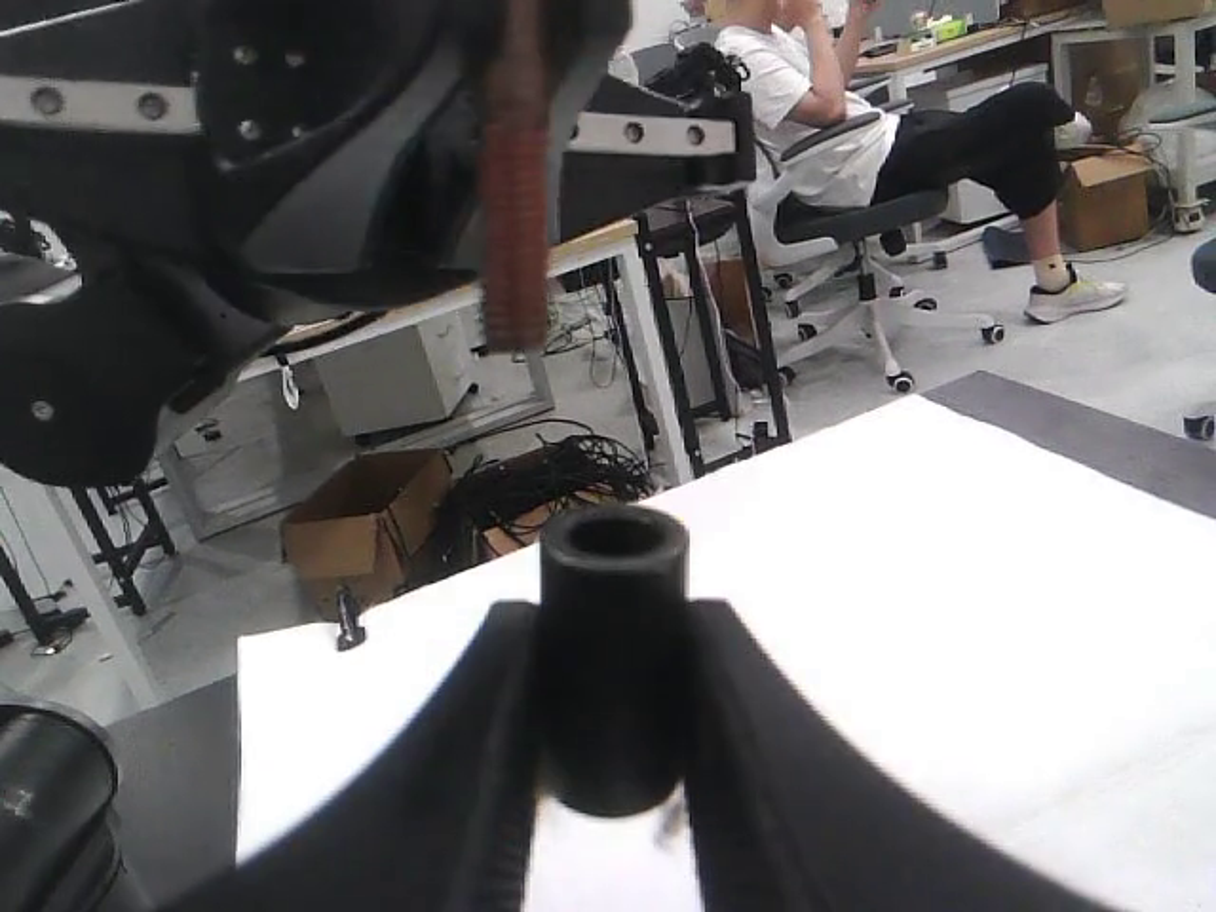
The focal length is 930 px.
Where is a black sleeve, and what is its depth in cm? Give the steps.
Location: (612, 648)
Endpoints: (612, 504), (612, 817)
Apparent span = 817 − 504 = 313 px
Real span ≈ 3.6 cm
Distance from the camera = focal length × real span / apparent span = 930 × 3.6 / 313 = 10.7 cm
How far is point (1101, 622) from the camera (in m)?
0.516
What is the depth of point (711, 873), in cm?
9.8
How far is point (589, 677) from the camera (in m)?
0.105
